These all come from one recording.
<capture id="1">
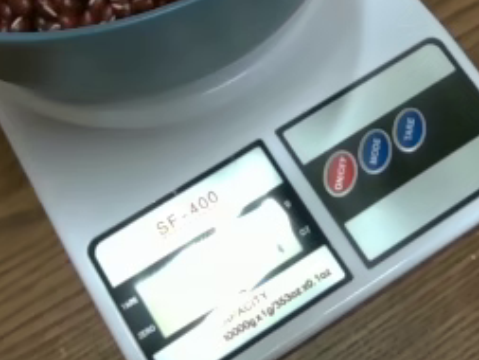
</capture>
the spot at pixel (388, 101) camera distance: 8.3 in.
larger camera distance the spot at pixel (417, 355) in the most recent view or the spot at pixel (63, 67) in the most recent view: The spot at pixel (417, 355) in the most recent view.
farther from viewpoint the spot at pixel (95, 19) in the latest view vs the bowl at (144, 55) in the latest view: The spot at pixel (95, 19) in the latest view.
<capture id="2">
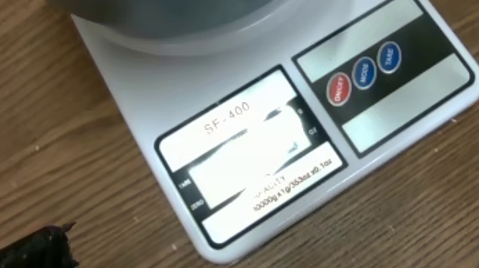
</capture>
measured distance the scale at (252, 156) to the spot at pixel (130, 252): 2.8 in.
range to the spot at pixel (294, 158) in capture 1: 8.2 in.
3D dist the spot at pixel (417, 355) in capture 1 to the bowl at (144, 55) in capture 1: 5.1 in.
